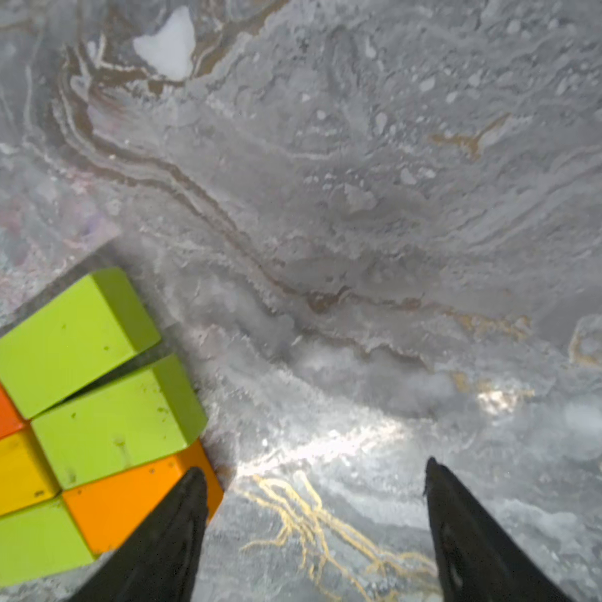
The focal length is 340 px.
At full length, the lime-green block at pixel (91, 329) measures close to 2.4 in.
